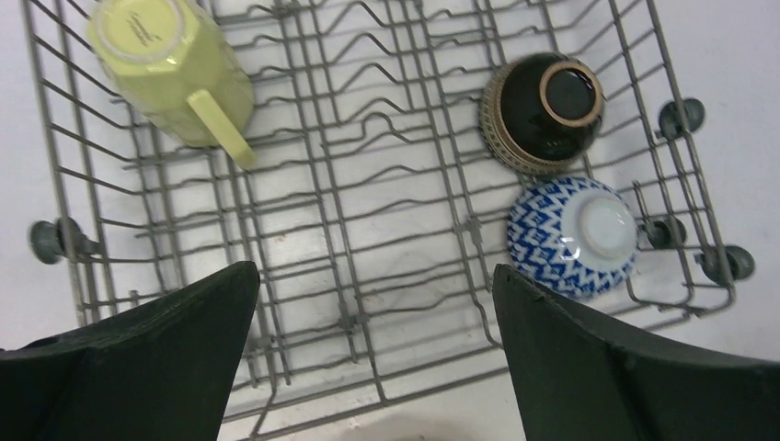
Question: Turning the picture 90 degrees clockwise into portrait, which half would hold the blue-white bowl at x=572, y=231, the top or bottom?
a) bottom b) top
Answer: a)

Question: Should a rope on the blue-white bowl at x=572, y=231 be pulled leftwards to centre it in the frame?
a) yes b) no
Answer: a)

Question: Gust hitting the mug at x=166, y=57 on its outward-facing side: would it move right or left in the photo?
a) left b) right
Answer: b)

